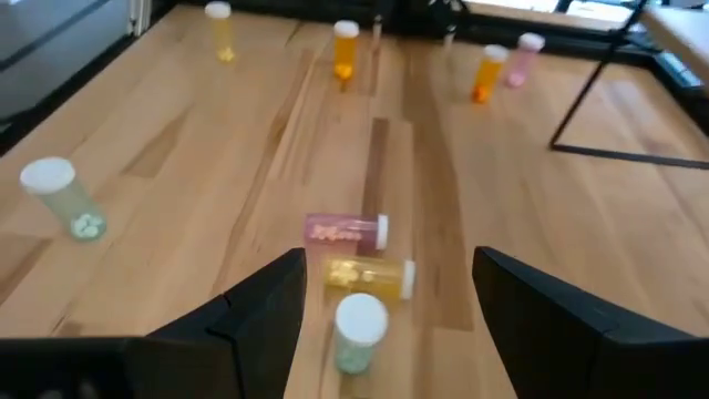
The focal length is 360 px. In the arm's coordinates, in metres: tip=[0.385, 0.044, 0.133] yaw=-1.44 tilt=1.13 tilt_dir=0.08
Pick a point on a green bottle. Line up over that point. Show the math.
Green bottle: at (357, 330)
Going straight down, the gripper lands at: (356, 396)
Offset right in the picture: about -0.004 m
Offset up in the picture: about 0.014 m
Picture right, in the arm's axes = (cos(yaw), sin(yaw)) = (cos(-1.44), sin(-1.44)) = (0.130, -0.991)
Picture up, in the arm's axes = (-sin(yaw), cos(yaw)) = (0.991, 0.130)
Move = offset right * picture right + offset up * picture up = -0.004 * (0.130, -0.991) + 0.014 * (0.991, 0.130) = (0.013, 0.006) m
Goal = tip + move = (0.385, 0.044) + (0.013, 0.006) = (0.398, 0.050) m
Distance to move = sqrt(0.013^2 + 0.006^2) = 0.014 m
Lined up before moving (within 0.02 m)? 0.014 < 0.02, so yes
